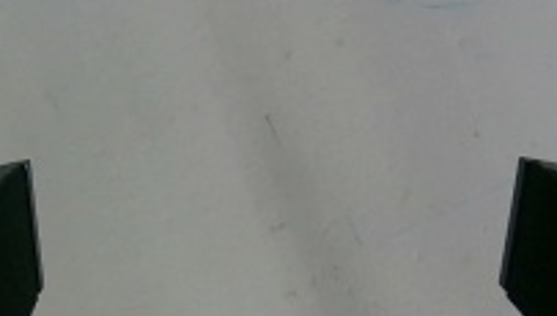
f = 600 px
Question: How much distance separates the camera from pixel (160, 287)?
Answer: 24.2 cm

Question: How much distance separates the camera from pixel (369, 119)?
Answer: 24.8 cm

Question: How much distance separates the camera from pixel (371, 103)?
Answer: 24.8 cm

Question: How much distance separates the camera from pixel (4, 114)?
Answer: 24.4 cm

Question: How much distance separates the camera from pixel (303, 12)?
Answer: 25.0 cm

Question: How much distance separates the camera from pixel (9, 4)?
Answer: 24.7 cm

